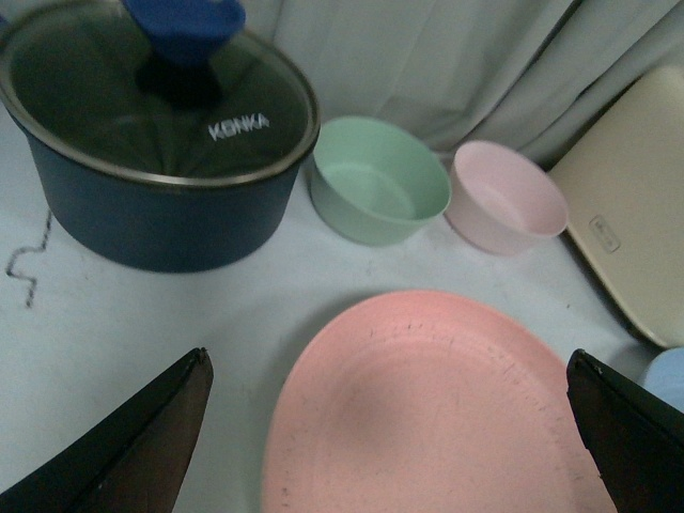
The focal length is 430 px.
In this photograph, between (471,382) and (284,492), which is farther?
(471,382)

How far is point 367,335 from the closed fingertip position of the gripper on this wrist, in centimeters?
17.4

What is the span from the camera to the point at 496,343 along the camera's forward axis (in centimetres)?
30.2

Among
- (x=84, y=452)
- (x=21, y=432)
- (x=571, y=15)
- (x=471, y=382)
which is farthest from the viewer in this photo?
(x=571, y=15)

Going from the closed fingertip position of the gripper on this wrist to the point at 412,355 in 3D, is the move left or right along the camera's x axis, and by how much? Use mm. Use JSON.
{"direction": "right", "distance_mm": 38}

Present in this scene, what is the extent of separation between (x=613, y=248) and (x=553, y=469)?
0.235m

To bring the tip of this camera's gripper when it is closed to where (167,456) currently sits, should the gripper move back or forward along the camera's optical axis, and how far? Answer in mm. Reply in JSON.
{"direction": "back", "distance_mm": 21}

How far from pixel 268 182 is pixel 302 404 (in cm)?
12.2

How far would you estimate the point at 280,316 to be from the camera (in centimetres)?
28.1

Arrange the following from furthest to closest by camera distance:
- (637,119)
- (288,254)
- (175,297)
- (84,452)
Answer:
1. (637,119)
2. (288,254)
3. (175,297)
4. (84,452)

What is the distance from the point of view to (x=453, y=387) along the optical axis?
283 mm

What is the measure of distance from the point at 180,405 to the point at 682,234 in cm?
41.8

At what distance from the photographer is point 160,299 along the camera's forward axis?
0.857 feet

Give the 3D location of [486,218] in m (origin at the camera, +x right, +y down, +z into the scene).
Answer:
(0.125, -0.038, 0.366)

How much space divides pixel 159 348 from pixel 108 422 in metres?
0.182

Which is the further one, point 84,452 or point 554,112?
point 554,112

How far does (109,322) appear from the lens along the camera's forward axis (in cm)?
24.3

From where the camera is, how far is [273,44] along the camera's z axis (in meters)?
0.322

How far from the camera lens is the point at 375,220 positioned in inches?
12.25

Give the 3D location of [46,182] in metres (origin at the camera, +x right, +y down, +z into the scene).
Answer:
(-0.163, -0.045, 0.233)

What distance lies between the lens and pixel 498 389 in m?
0.292

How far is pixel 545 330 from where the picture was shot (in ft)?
1.182

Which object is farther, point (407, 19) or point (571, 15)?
point (571, 15)

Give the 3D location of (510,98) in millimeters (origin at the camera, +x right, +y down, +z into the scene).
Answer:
(163, -158, 409)

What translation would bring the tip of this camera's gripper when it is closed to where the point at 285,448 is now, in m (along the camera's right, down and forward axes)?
(-0.037, 0.073, 0.115)

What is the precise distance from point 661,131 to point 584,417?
1.261ft

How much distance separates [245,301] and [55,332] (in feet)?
0.348
